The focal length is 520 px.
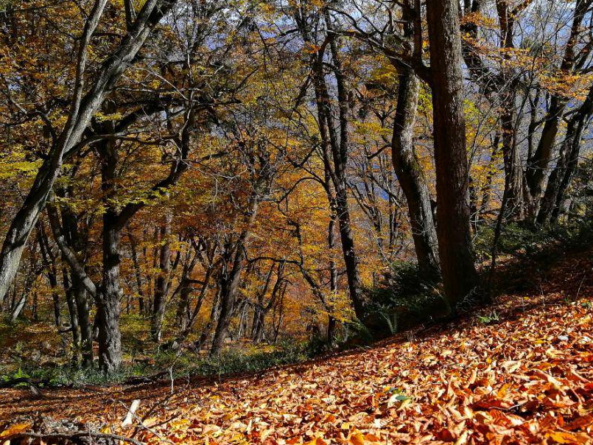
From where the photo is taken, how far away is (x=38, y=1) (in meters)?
9.78

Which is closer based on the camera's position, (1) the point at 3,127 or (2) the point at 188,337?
(1) the point at 3,127

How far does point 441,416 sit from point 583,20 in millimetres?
10239

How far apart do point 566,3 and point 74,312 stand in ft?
58.5

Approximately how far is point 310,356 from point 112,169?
5943 mm

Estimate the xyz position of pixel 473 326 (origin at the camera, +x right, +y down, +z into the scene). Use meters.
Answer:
(2.01, 1.17, 5.88)

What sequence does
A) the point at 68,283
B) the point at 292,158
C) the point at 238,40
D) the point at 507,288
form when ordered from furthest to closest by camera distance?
the point at 68,283
the point at 292,158
the point at 238,40
the point at 507,288

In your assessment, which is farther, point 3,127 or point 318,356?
point 3,127

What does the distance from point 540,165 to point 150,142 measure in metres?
8.27

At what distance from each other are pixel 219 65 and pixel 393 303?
5.38m

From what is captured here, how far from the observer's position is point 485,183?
549 inches

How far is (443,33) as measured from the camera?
576 centimetres

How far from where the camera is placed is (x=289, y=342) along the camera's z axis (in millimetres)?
18161

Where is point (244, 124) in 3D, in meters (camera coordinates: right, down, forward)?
(-0.96, -1.83, 9.53)

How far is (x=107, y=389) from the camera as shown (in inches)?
310

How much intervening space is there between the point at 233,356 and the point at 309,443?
9926mm

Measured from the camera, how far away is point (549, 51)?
9.14 metres

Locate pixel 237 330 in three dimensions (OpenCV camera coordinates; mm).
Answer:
(-2970, 5464, 27068)

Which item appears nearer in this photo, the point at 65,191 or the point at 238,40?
the point at 238,40

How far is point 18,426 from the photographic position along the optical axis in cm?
272

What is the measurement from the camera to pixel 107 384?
865cm

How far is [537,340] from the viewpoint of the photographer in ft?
14.1

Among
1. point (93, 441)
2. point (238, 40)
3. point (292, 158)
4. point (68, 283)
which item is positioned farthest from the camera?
point (68, 283)
